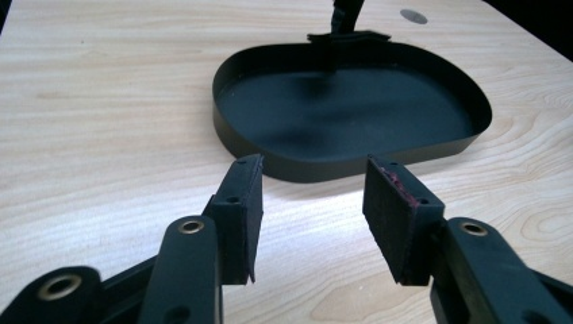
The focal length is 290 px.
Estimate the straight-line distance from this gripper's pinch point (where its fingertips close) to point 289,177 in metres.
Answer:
0.12

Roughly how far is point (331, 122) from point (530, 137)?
0.824ft

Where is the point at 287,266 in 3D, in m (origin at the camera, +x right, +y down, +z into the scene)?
(0.000, 0.070, 0.196)

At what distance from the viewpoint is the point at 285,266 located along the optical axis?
0.643 feet

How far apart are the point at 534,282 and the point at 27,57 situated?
37.1 centimetres

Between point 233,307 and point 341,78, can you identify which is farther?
point 341,78

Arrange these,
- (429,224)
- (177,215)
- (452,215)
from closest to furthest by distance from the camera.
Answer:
(429,224) < (177,215) < (452,215)

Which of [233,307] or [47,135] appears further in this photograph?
[47,135]

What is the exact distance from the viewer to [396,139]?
0.958 feet

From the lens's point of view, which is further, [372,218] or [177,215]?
[177,215]

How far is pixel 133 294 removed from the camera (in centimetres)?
6.1

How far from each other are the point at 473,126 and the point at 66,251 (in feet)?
1.27

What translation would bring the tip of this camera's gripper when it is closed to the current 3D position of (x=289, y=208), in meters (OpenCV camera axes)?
(-0.007, 0.028, 0.110)

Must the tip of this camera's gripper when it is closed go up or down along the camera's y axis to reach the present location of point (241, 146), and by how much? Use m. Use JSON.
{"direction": "up", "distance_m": 0.020}

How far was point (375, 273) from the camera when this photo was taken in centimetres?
20.5

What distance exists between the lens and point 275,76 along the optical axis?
314mm

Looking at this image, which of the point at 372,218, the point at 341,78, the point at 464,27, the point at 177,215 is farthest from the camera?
the point at 464,27

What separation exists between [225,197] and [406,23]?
1.662 feet

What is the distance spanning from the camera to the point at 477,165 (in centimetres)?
29.6

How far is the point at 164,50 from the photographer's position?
1.017ft

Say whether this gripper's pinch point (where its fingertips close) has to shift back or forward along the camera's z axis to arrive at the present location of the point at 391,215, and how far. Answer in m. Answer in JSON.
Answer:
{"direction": "back", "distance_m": 0.030}

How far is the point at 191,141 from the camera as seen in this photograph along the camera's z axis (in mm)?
244

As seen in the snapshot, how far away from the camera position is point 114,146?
22.6cm

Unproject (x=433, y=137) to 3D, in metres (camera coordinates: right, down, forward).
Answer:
(0.154, -0.027, 0.307)

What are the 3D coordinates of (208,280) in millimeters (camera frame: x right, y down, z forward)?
(-14, 21, 53)

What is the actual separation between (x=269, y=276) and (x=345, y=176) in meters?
0.10

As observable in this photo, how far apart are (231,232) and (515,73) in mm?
537
